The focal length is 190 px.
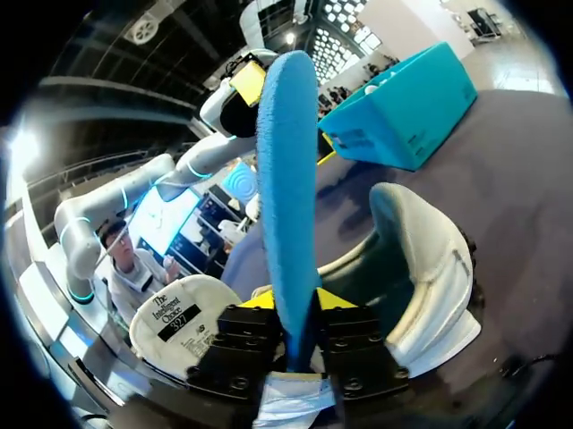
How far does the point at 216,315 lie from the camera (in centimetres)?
10.5

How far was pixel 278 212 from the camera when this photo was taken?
0.064 metres

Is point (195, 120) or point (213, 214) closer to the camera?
point (213, 214)

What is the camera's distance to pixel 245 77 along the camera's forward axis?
4.17 inches

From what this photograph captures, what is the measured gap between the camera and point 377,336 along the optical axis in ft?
0.204

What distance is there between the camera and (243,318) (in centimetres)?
7.3

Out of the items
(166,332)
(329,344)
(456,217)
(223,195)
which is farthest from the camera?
(223,195)

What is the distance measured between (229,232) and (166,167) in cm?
344.7

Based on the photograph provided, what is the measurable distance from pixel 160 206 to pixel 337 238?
7.255ft

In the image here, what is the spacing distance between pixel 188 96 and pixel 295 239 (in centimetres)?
728.0

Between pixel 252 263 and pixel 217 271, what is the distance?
277.6cm

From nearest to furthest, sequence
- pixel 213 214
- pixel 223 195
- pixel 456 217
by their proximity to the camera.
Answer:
1. pixel 456 217
2. pixel 213 214
3. pixel 223 195

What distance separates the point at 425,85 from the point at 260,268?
0.523 meters

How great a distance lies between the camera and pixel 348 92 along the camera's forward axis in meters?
5.672

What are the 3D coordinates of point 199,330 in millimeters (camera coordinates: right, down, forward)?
(-67, 74, 98)

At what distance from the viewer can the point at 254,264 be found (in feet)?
1.691

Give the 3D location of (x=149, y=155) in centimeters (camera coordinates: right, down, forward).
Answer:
(-529.9, -226.1, 481.4)

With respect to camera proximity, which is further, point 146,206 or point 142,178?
point 146,206

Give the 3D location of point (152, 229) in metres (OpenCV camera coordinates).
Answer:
(-1.820, 0.117, 1.827)

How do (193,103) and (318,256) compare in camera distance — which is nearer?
(318,256)

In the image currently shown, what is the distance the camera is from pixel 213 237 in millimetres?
3040

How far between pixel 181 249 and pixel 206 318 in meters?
3.028

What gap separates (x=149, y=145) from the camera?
4598mm
